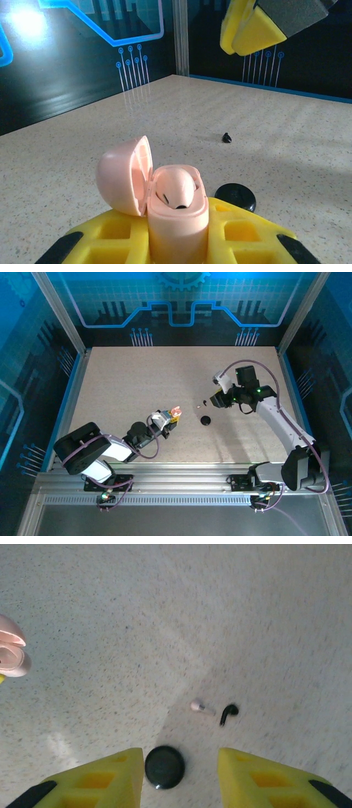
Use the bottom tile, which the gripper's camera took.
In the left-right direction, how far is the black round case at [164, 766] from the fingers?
1.6 cm left
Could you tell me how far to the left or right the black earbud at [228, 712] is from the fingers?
6.3 cm right
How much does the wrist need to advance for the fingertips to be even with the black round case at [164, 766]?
10.9 cm
